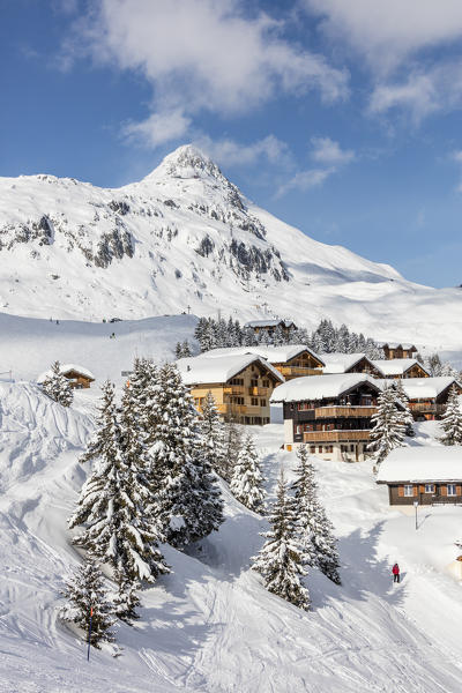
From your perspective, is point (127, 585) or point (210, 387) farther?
point (210, 387)

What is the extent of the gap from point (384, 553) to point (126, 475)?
24331 mm

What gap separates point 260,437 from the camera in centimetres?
7019

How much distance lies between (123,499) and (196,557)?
428 inches

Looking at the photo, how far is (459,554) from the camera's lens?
3994cm

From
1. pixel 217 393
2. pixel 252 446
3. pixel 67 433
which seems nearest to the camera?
pixel 67 433

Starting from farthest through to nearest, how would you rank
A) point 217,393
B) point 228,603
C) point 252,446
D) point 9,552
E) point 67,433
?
point 217,393
point 252,446
point 67,433
point 228,603
point 9,552

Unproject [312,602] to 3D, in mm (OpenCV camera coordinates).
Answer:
(3514, 11042, 29281)

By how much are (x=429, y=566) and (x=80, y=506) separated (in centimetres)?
2531

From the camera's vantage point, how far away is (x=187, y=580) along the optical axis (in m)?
25.6

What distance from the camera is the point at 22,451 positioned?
88.1 ft

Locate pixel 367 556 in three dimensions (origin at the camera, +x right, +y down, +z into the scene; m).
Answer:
(8.37, 12.82, 41.50)

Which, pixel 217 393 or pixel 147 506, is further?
pixel 217 393

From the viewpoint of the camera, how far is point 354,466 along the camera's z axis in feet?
197

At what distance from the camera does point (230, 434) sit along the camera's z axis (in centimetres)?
5816

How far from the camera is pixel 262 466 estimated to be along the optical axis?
57344 millimetres

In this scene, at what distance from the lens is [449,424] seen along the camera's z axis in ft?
207

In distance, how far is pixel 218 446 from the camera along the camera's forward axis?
5006cm

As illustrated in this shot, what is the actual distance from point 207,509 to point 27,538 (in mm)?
10429

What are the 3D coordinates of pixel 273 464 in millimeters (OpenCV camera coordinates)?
(3598, 10105, 57906)

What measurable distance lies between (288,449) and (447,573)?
26.9 metres

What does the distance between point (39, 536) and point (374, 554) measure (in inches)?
1002
